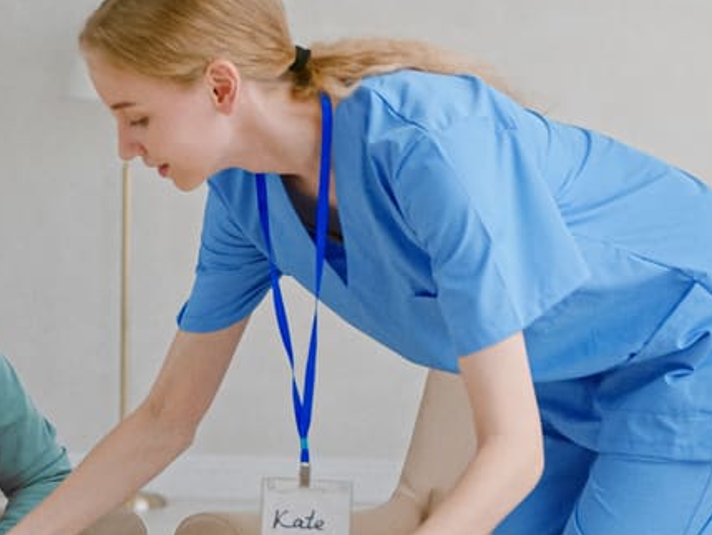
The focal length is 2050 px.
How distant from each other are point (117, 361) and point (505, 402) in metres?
5.06

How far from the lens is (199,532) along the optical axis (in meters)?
2.70

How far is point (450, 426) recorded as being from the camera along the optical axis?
3046 millimetres

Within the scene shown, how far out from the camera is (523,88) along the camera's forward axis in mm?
2243

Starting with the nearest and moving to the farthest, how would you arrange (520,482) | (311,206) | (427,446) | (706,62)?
(520,482) → (311,206) → (427,446) → (706,62)

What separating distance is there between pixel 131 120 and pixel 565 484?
683 mm

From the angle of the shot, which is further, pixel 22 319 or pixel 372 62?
pixel 22 319

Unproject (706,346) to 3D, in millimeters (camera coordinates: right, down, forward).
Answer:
(369, 83, 2181)

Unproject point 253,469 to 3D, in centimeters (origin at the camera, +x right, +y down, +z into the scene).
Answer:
(-33, 65, 663)

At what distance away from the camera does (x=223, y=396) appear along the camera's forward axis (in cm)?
666

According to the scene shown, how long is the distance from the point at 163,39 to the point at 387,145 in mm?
229

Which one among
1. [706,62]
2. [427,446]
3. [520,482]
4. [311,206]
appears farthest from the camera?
[706,62]

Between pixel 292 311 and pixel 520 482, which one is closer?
pixel 520 482

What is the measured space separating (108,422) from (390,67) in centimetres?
479

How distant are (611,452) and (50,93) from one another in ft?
15.8

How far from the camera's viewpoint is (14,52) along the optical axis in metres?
6.74

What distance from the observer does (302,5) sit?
663 centimetres

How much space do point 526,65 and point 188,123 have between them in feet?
15.5

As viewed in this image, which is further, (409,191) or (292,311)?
(292,311)

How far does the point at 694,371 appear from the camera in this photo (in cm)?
216

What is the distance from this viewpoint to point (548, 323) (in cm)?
212

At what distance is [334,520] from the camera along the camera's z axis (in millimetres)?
2153

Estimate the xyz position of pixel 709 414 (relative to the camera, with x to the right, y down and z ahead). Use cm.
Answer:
(37, 15, 216)
